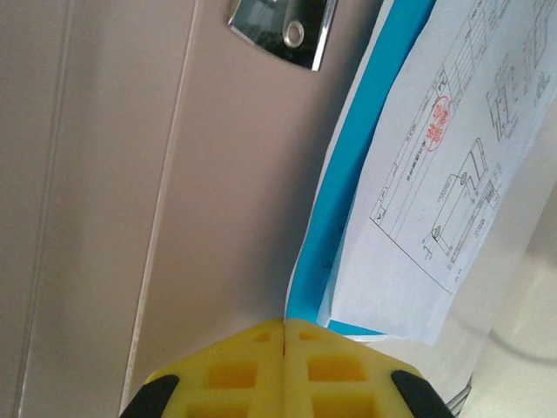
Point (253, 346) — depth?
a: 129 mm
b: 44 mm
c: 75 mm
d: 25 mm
c
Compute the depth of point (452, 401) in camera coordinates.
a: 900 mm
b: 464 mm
b
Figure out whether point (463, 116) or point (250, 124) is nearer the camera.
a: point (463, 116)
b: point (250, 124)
b
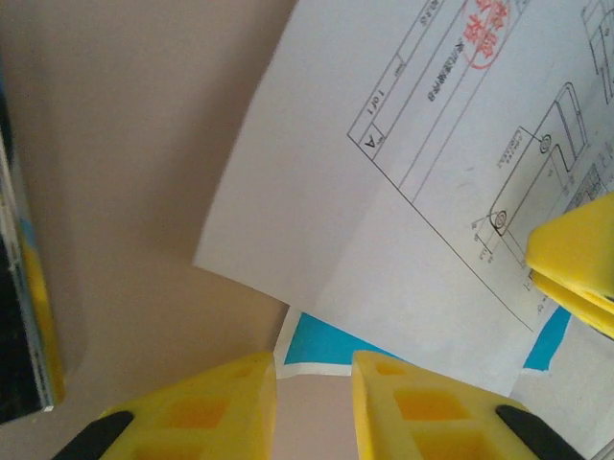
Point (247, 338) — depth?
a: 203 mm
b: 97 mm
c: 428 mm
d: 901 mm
b
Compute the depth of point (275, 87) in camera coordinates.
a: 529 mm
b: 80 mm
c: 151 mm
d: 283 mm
b
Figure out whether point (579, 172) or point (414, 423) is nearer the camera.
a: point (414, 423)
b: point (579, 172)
a
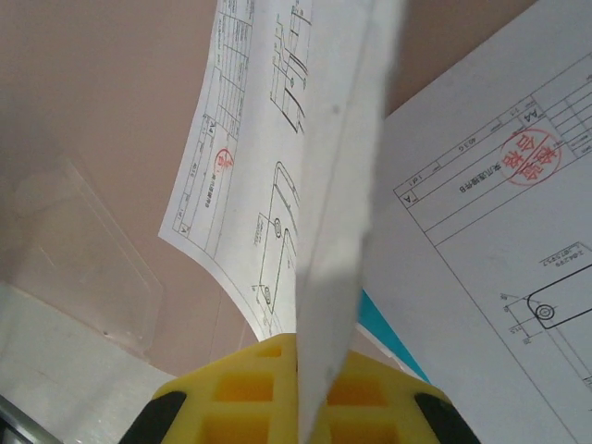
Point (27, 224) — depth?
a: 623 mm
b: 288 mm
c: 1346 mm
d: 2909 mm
b
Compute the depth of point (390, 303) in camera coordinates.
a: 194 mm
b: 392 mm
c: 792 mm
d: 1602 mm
a
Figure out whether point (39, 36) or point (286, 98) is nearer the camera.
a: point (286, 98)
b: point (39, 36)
a
